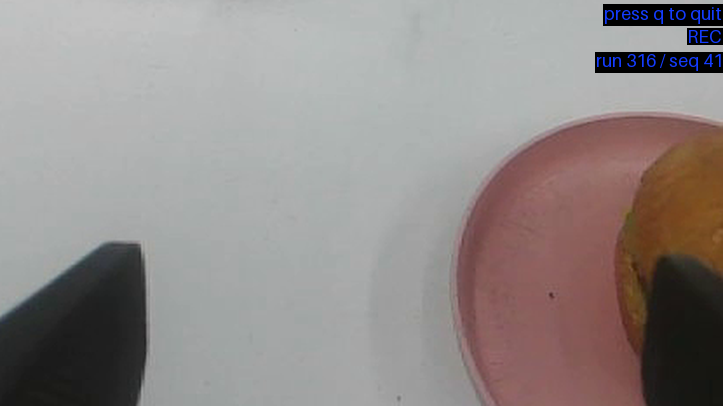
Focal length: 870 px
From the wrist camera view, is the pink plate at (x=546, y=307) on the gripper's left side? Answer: no
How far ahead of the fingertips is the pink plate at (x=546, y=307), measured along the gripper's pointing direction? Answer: 8.8 inches
